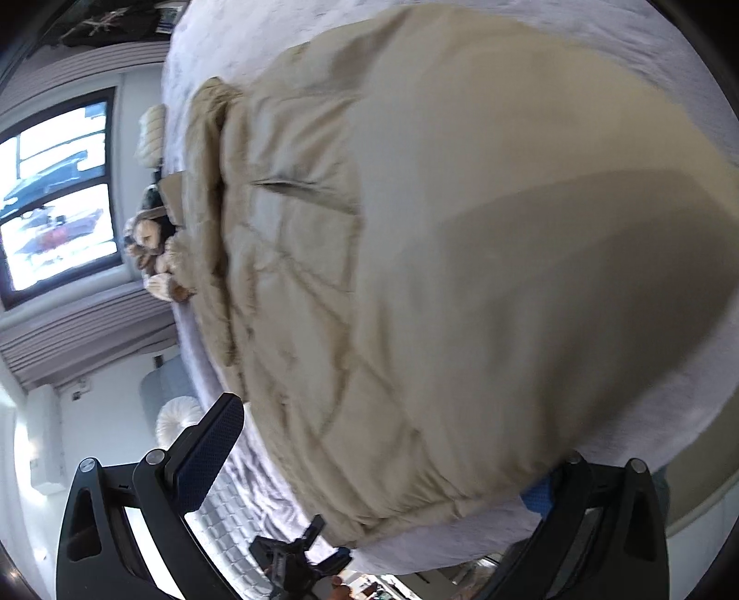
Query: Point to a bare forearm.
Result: no bare forearm visible
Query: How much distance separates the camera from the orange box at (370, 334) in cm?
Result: no orange box visible
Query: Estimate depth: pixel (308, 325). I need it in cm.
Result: about 14.9 centimetres
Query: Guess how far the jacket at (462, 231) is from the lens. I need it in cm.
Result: about 6.3 centimetres
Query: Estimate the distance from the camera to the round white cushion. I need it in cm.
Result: about 117.8 centimetres
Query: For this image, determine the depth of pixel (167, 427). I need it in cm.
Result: about 117.3 centimetres
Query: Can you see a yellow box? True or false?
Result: false
